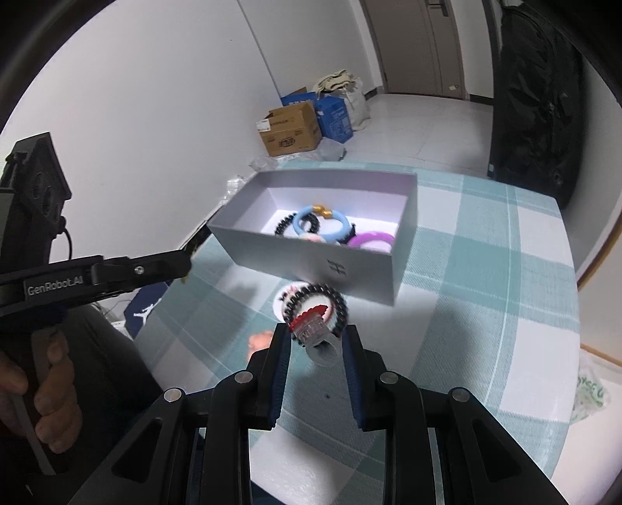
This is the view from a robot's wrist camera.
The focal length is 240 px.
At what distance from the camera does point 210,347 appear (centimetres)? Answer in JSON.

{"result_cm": 20.3}

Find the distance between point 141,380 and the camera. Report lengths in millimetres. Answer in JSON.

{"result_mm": 179}

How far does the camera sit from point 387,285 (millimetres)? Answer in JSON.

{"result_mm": 162}

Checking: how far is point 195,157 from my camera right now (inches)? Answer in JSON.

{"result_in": 35.5}

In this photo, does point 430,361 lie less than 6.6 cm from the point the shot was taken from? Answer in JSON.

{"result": false}

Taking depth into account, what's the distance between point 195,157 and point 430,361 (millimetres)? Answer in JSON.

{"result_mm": 1139}

